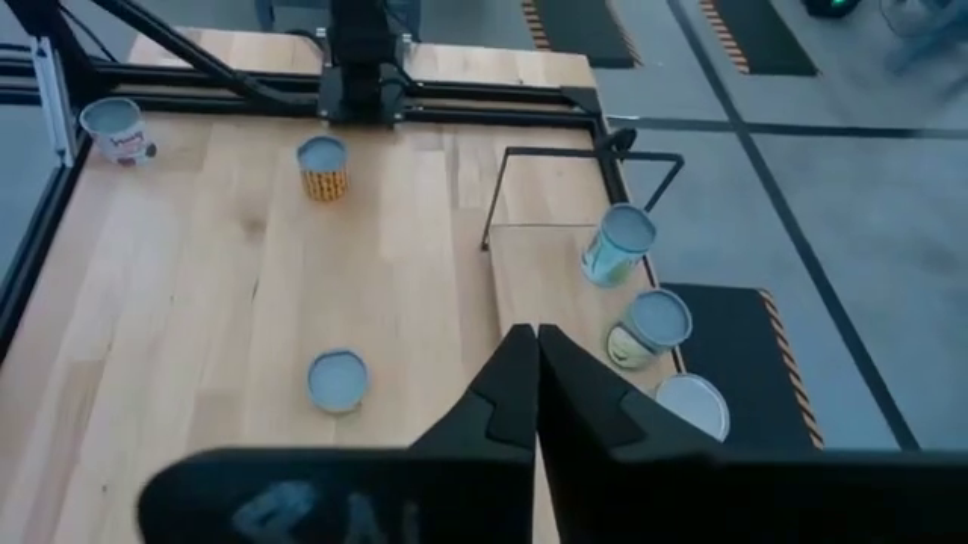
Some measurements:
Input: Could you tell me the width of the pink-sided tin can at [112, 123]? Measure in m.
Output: ~0.060 m
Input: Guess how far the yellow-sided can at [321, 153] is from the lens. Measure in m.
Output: ~0.630 m
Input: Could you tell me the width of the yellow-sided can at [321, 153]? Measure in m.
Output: ~0.056 m
